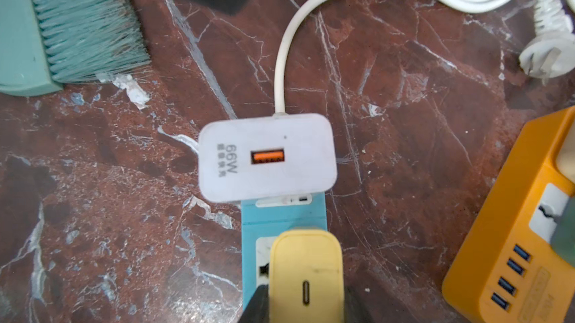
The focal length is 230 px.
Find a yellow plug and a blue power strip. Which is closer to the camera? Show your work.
Yellow plug: at (306, 258), depth ≈ 8.5 cm
Blue power strip: at (266, 222), depth ≈ 12.1 cm
Compare the depths: 8.5 < 12.1
Closer: yellow plug
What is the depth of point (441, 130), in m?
0.182
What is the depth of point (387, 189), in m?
0.169
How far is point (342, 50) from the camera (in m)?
0.187
